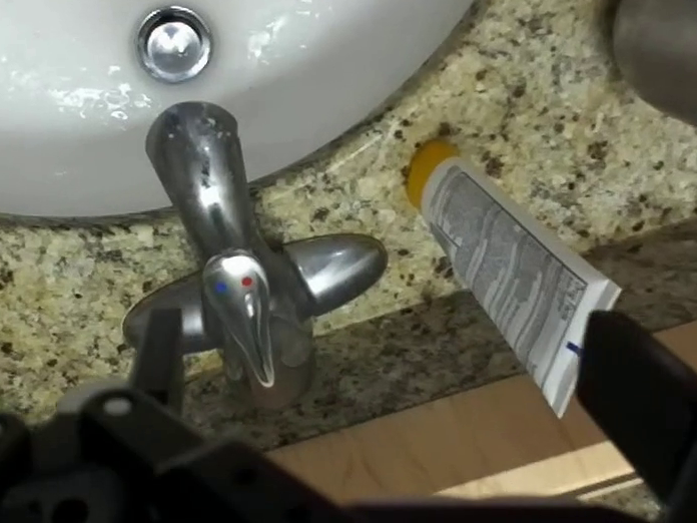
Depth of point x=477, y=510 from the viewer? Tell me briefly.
About 3.9 inches from the camera.
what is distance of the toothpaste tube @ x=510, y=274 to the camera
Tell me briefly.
That's 12.8 inches.
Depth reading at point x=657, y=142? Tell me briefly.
Looks like 17.4 inches.
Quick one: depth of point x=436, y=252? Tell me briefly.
The depth is 17.5 inches.
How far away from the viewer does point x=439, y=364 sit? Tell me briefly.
That's 16.6 inches.
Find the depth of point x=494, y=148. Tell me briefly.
I'd estimate 16.5 inches.
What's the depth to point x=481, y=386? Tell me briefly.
About 16.0 inches from the camera.
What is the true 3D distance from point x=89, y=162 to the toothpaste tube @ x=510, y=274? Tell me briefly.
It's about 8.9 inches.
